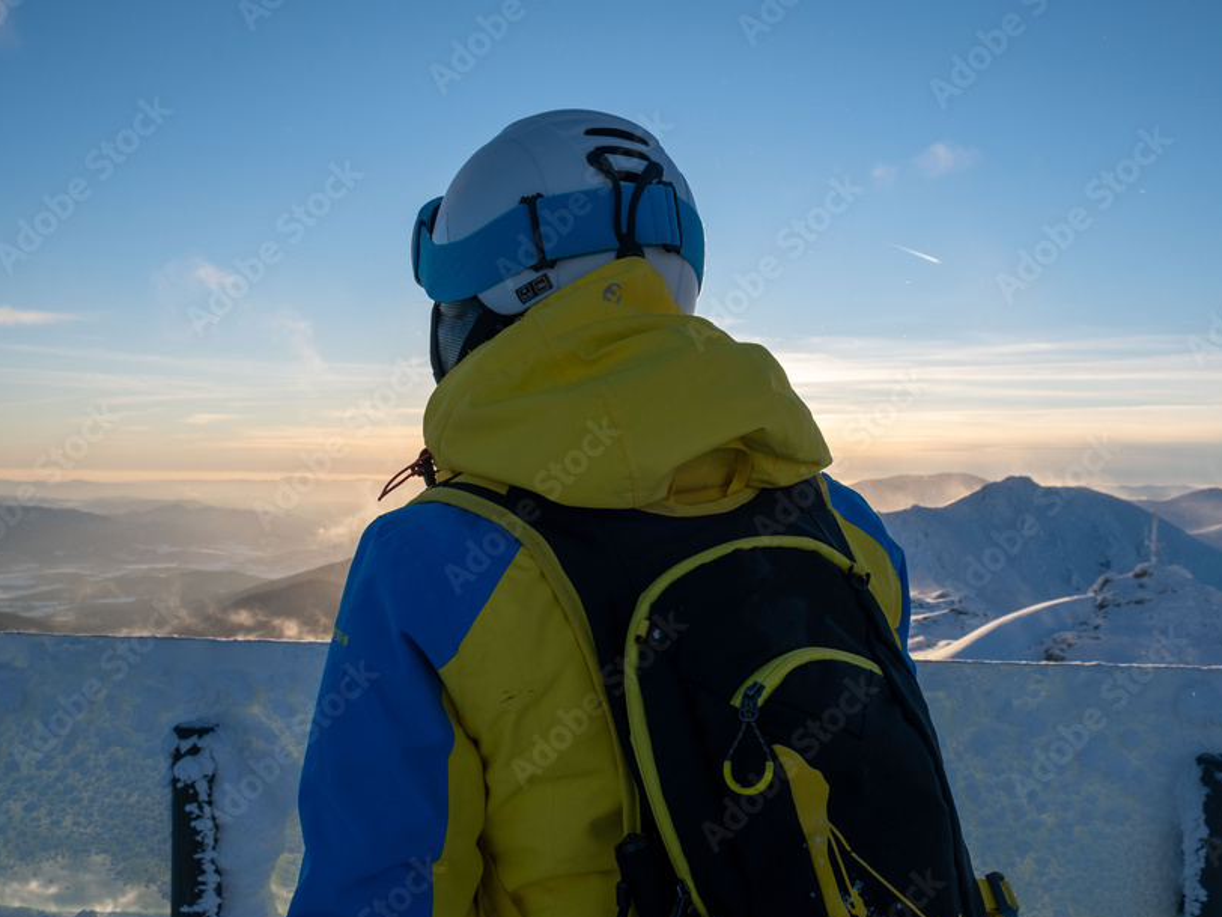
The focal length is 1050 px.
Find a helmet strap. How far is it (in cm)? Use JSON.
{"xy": [634, 199], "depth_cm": 94.7}
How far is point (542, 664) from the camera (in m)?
0.746
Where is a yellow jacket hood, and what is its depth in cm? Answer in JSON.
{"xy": [622, 402], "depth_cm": 72.5}
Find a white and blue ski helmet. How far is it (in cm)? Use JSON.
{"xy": [550, 223], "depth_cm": 92.4}
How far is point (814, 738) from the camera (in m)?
0.730
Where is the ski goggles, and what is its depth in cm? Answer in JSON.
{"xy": [553, 237], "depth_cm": 92.2}
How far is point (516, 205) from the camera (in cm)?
93.2
